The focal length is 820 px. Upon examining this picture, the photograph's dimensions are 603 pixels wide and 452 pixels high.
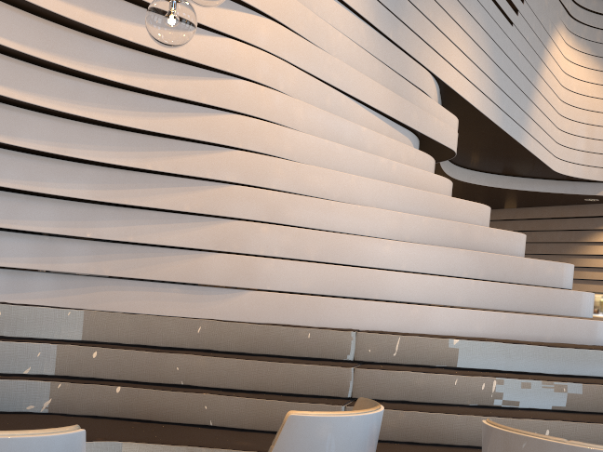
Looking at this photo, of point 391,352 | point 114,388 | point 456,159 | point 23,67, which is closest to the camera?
point 23,67

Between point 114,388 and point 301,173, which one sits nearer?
point 114,388

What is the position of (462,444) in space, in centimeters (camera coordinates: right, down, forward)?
(82, 111, 412)

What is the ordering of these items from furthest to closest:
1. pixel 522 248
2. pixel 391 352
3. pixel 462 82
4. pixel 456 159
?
pixel 456 159, pixel 462 82, pixel 522 248, pixel 391 352

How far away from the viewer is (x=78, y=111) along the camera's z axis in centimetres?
377

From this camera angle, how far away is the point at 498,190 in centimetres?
1151

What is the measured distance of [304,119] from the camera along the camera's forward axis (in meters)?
4.70

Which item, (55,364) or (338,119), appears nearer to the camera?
(55,364)

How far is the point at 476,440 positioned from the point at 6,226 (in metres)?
2.54

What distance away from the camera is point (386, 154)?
549cm

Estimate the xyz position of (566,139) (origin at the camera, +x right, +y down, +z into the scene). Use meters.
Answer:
(3.40, -1.09, 10.86)

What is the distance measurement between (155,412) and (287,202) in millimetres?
1317

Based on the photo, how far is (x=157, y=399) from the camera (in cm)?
398

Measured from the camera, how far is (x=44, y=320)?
4008 mm

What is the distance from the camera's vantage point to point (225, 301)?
427 cm

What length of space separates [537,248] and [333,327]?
9.33 m

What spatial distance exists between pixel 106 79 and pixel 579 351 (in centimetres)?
305

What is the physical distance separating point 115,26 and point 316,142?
1.41 meters

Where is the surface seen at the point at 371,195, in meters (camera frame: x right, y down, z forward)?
(0.42, -0.18, 4.93)

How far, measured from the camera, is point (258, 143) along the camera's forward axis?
14.3ft

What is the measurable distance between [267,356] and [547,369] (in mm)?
1657

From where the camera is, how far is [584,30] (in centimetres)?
1108

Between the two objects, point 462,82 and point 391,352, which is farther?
point 462,82
